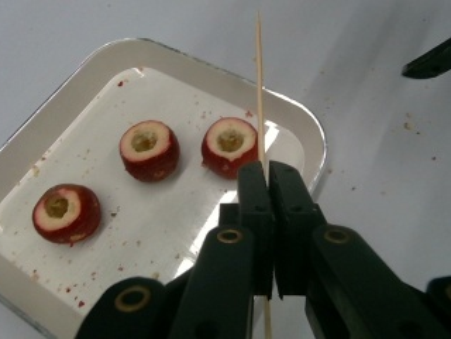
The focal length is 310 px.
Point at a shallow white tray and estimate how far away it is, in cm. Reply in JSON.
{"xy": [137, 82], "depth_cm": 19.3}
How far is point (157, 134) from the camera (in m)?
0.155
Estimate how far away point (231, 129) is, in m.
0.154
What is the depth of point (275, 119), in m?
0.175
